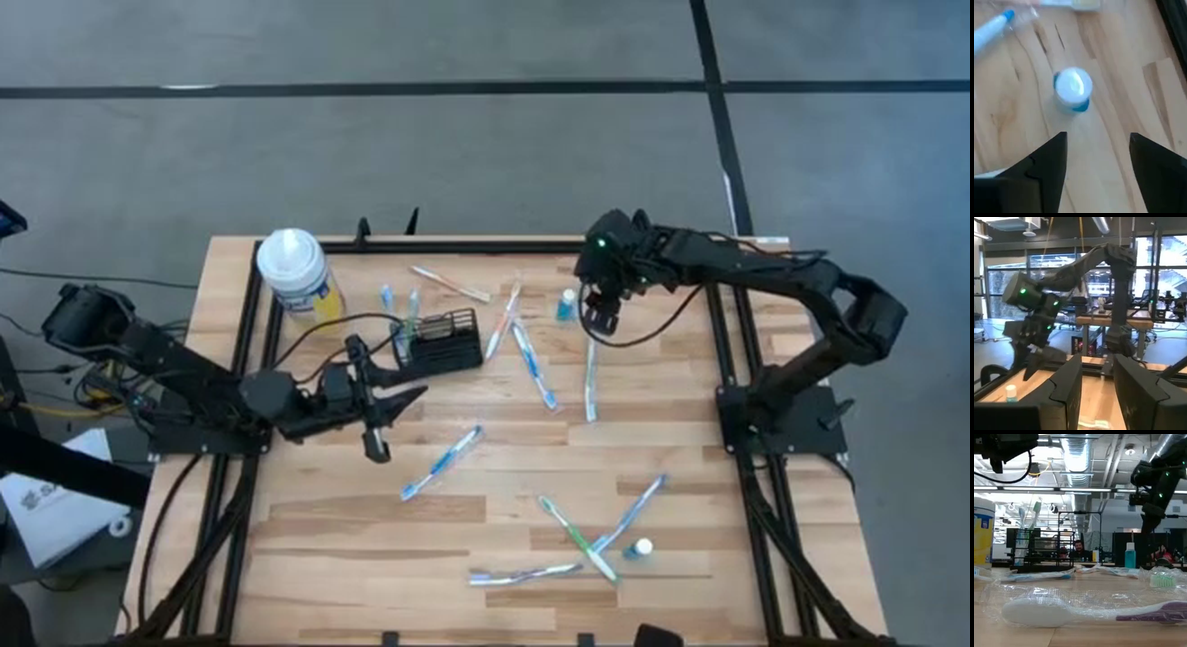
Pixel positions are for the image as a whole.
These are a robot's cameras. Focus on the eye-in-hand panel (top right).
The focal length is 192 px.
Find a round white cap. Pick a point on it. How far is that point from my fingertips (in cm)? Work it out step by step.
Where the fingertips would meet: at (1100, 140), depth ≈ 10.9 cm
Round white cap: at (1072, 88), depth ≈ 11.6 cm
Ahead = object depth − fingertip depth = 11.6 − 10.9 = 0.7 cm
Right of the fingertips ≈ -1.6 cm
Down from the fingertips ≈ -3.0 cm
Straight-line distance = √(ahead² + right² + down²) = √(0.7² + (-1.6)² + (-3.0)²) = 3.5 cm
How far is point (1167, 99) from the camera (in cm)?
21.8
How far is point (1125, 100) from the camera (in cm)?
21.2
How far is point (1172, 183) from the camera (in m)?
0.064
